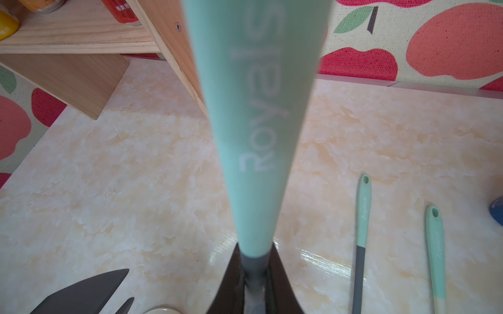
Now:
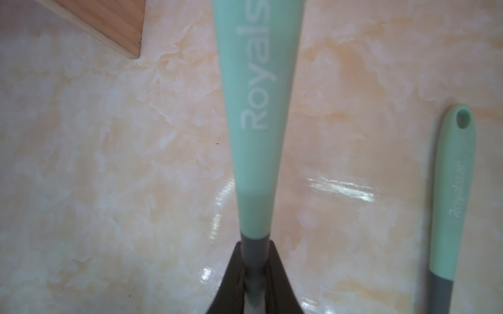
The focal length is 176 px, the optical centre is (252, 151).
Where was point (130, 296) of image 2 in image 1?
[197, 260]
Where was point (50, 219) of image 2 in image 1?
[153, 211]
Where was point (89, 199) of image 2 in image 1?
[181, 201]
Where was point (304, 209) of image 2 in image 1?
[301, 214]
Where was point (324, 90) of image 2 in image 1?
[311, 161]
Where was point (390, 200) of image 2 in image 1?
[341, 213]
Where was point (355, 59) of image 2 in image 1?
[325, 150]
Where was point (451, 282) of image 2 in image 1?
[366, 249]
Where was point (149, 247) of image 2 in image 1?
[214, 231]
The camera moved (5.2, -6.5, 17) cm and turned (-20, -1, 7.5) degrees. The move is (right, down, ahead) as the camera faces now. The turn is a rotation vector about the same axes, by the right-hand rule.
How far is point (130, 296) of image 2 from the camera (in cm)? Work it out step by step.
Same point in image 1: (197, 260)
Lens distortion: small, but non-square pixels can throw off triangulation
Estimated depth ≈ 17.9 cm
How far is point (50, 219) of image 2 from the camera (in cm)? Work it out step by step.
Same point in image 1: (153, 211)
Lens distortion: small
Corrected for the turn = (153, 211) rotated by (20, 1, -7.5) degrees = (167, 158)
Parallax in x = 167 - 50 = 117 px
Pixels from centre = 167 - 252 = -85 px
Depth = (focal length · move right - pixels from centre · move ahead) / parallax = (176 · 5.2 - (-85) · 17) / 117 = (915.2 - (-1445)) / 117 = 2360.2 / 117 = 20.2 cm
